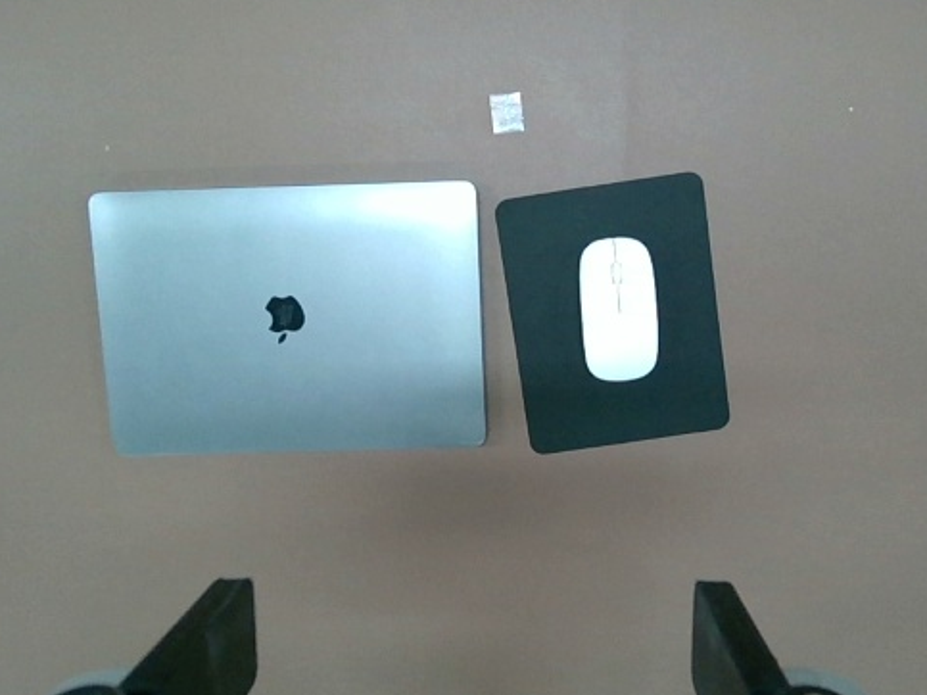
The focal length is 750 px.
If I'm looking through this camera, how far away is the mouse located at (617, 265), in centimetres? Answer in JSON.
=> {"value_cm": 58.8}
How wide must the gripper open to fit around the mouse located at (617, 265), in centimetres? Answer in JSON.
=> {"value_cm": 5.8}
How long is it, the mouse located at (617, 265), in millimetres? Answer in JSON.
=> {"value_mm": 114}
